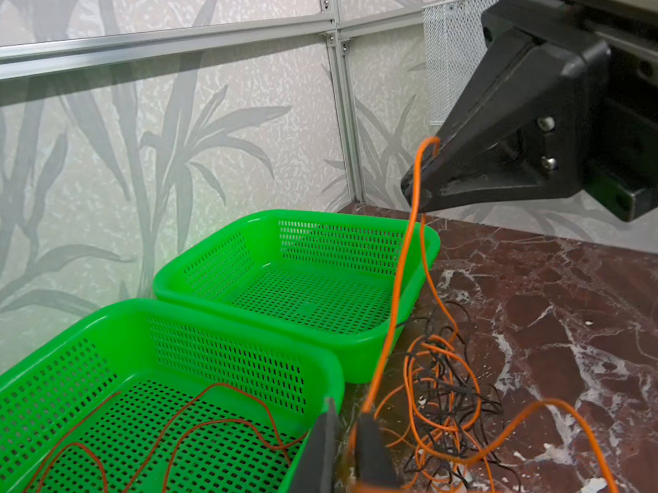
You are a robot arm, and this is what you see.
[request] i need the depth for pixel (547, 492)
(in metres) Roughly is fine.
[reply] 0.30 metres
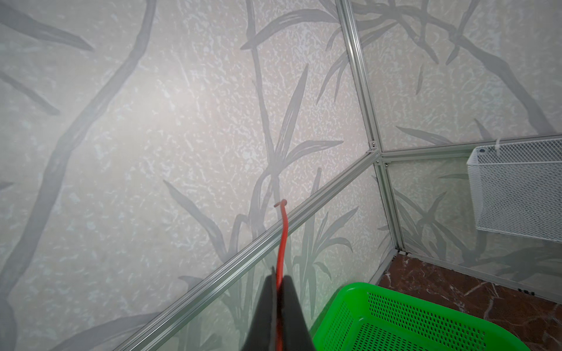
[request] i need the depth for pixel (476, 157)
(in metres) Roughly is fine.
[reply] 0.48 metres
